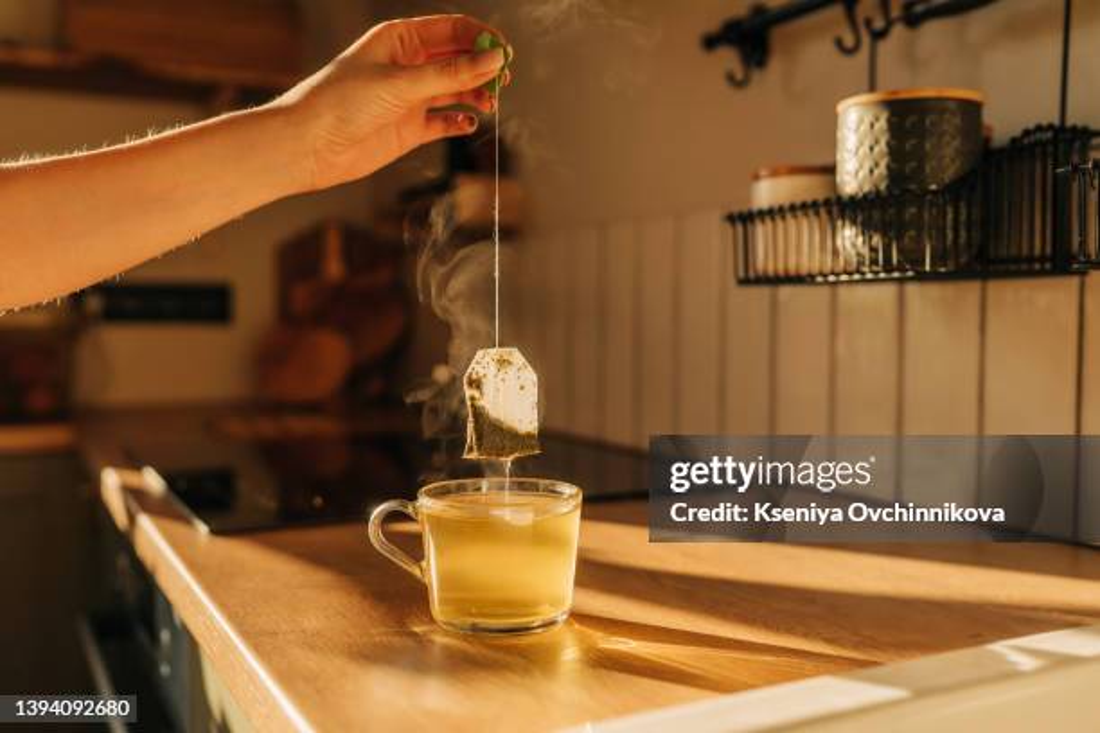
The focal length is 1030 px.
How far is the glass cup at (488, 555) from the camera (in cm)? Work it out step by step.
Edge pixels: (366, 533), (580, 533)
True size ≈ 14.2 cm
Size in pixels = 580 − 366 = 214 px
Distance = focal length × true size ÷ size in pixels = 1030 × 14.2 ÷ 214 = 68.3 cm
